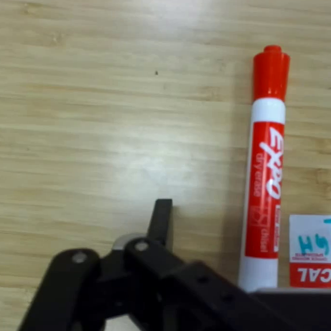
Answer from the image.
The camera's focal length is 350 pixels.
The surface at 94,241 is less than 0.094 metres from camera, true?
No
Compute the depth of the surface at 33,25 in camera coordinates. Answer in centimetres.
About 19.6 centimetres from the camera.
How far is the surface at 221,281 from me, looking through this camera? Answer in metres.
0.090 metres from the camera.
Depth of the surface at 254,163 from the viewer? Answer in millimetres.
It's 158 millimetres away.
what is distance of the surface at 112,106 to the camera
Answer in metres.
Looks like 0.186 metres.
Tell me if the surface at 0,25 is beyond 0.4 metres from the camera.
No
